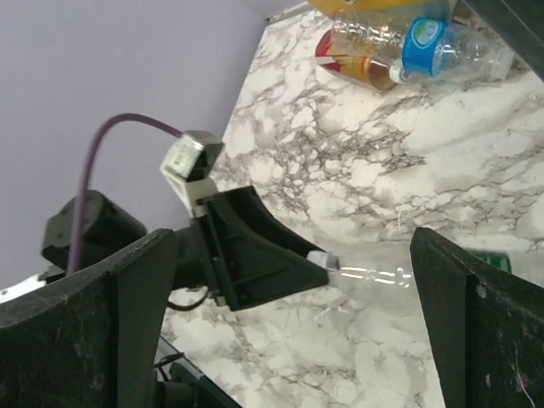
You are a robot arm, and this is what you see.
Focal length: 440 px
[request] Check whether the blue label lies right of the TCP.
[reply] Yes.
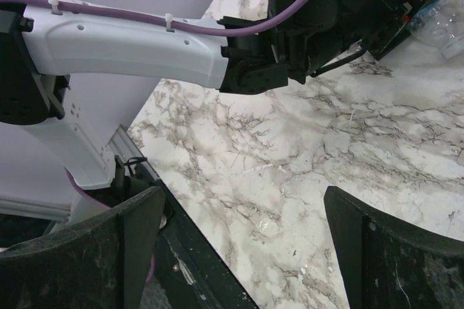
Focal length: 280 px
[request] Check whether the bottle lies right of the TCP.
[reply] Yes.
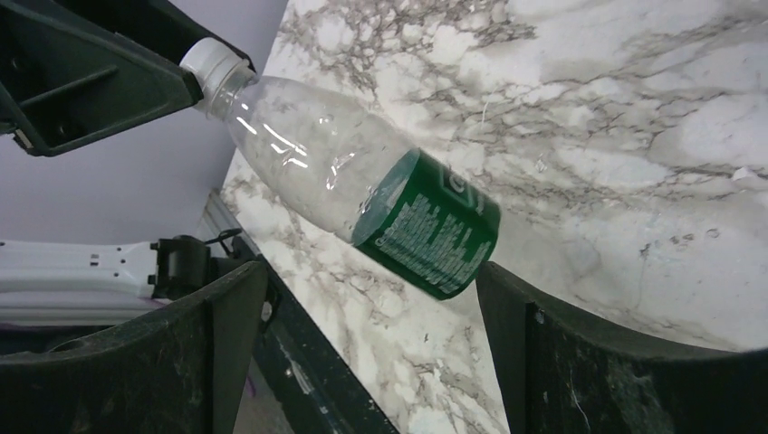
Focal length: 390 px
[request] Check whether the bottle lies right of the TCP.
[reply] No.
